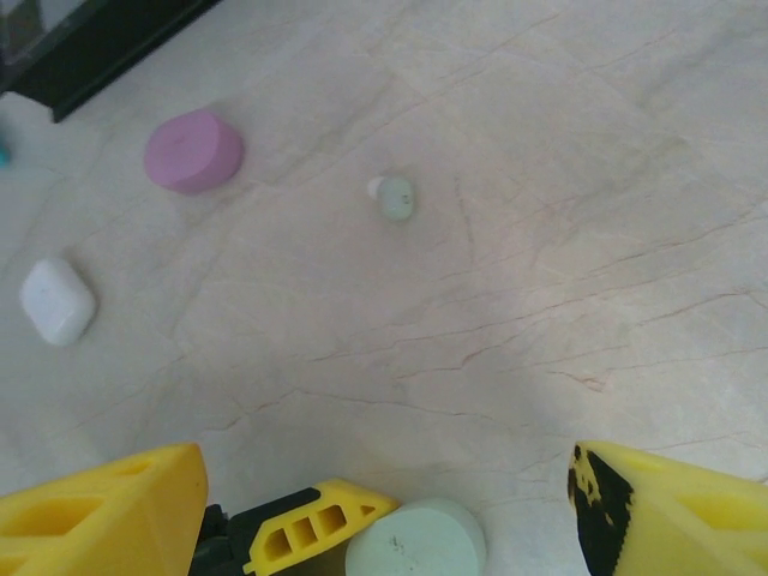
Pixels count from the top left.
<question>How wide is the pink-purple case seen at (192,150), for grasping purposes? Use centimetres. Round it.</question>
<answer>About 6 cm across.</answer>
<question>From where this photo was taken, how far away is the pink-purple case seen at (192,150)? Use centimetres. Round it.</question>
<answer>Depth: 26 cm.</answer>
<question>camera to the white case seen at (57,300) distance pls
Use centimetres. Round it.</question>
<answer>The white case seen at (57,300) sits about 31 cm away.</answer>
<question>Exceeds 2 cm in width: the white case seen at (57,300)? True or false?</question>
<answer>True</answer>
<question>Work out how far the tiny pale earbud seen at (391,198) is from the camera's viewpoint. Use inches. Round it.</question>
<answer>Around 9 in.</answer>
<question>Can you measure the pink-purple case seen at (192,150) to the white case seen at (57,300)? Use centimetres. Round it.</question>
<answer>It comes to 14 cm.</answer>
